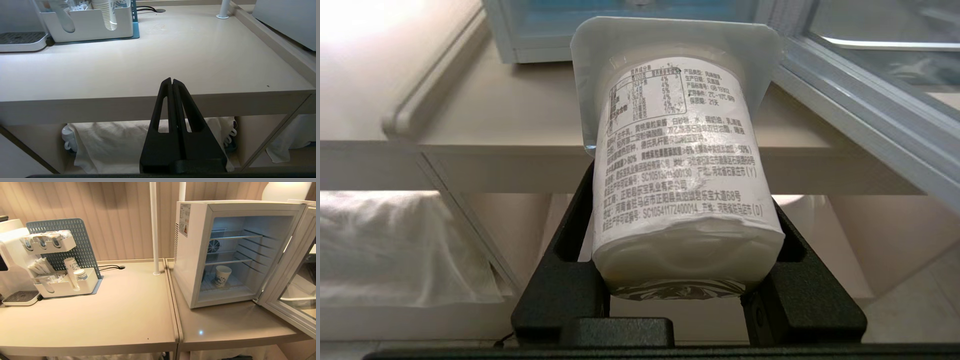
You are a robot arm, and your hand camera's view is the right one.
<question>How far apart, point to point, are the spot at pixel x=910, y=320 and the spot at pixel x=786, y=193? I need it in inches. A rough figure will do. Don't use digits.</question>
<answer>forty-three inches</answer>
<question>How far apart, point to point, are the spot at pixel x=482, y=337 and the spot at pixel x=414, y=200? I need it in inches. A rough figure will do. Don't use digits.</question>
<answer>twenty-two inches</answer>
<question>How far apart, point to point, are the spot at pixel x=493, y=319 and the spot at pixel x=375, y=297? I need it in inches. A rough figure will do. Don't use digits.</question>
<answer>ten inches</answer>
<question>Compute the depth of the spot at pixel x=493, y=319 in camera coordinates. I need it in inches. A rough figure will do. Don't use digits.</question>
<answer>thirty-four inches</answer>
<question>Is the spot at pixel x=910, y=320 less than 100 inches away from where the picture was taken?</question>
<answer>yes</answer>
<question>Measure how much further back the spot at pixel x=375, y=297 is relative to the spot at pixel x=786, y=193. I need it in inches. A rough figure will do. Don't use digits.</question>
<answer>twelve inches</answer>
